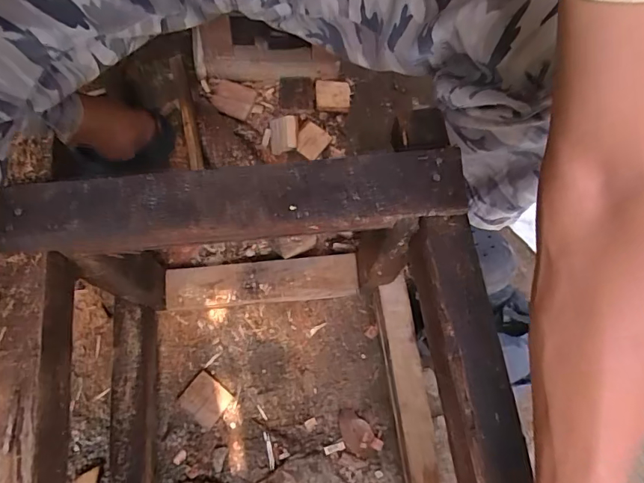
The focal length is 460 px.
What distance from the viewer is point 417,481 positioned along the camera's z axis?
0.578 m

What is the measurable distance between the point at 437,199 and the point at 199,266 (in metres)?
0.438

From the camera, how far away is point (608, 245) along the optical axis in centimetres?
23.7

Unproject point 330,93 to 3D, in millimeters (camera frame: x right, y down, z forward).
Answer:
(15, -276, 856)

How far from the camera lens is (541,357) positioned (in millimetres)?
273

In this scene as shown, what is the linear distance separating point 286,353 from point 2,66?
0.510m

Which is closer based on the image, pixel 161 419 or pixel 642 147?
pixel 642 147

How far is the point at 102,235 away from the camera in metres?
0.385

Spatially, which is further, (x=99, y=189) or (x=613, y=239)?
(x=99, y=189)

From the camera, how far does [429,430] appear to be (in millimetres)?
598

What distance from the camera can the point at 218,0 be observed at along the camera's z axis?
20.76 inches

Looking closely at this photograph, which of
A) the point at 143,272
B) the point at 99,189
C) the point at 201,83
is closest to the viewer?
the point at 99,189

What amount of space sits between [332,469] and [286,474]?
0.211 ft

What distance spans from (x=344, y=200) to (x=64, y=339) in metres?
0.282

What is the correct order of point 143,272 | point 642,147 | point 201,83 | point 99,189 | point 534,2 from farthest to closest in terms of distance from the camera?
point 201,83 → point 143,272 → point 99,189 → point 534,2 → point 642,147

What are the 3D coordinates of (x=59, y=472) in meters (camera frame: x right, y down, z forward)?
(-0.214, 0.189, 0.374)

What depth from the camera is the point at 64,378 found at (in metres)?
0.406

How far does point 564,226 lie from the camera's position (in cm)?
24.9

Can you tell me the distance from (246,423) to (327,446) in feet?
0.413

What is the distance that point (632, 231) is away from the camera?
22.9 centimetres

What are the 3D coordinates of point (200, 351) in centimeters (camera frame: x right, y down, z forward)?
(-19.0, 17.1, 71.4)

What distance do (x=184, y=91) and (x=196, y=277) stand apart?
1.042 ft

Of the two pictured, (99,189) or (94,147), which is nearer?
(99,189)
